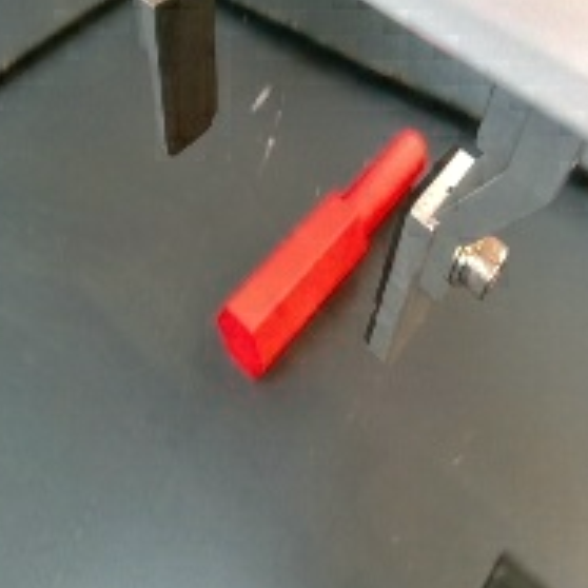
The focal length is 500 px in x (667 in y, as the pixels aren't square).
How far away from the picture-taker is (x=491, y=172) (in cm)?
10.1

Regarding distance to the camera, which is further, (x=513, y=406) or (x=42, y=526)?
(x=513, y=406)

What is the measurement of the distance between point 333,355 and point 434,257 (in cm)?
6.5

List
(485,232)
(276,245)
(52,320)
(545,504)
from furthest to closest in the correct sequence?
(276,245)
(52,320)
(545,504)
(485,232)

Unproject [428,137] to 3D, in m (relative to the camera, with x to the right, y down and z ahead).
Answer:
(0.060, -0.053, 0.233)

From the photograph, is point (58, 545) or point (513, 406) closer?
point (58, 545)

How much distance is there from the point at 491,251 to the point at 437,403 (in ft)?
0.196

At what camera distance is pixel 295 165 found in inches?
8.71

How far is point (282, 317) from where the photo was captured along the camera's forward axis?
6.23 inches

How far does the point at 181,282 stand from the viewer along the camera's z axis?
0.185 meters

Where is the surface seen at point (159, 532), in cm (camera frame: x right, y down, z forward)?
(-3.9, 5.2, 13.8)

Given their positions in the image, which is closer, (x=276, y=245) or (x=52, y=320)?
(x=52, y=320)

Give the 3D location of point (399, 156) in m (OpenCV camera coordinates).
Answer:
(0.041, -0.040, 0.199)

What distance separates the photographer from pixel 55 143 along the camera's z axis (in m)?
0.227

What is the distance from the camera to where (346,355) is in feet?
0.562

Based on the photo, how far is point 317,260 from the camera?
16.6 cm

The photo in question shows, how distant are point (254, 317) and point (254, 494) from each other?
4.0 cm

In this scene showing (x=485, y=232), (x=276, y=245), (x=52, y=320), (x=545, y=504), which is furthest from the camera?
(x=276, y=245)

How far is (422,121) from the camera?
239mm

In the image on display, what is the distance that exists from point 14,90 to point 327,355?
202mm

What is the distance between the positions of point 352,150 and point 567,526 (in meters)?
0.138

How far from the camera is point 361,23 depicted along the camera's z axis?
250 mm
